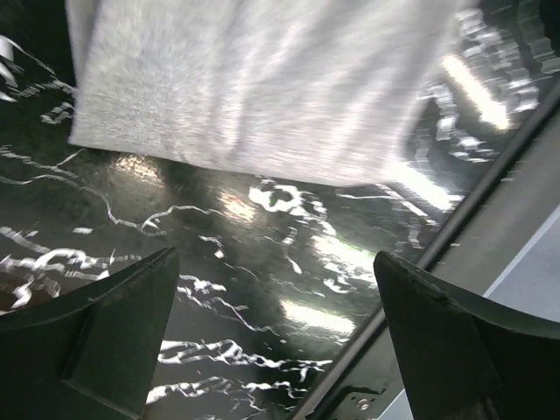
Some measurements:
Locate the shirt and estimate the distance from the camera (centimetres). If it isn't there, say null.
column 262, row 87, 20.0 cm
How far is the spot at column 107, row 194 from where the picture was taken, in centimetres?
21.7
Please compare the spot at column 354, row 66 and the spot at column 501, row 299 and say which is nearer to the camera.
spot at column 354, row 66
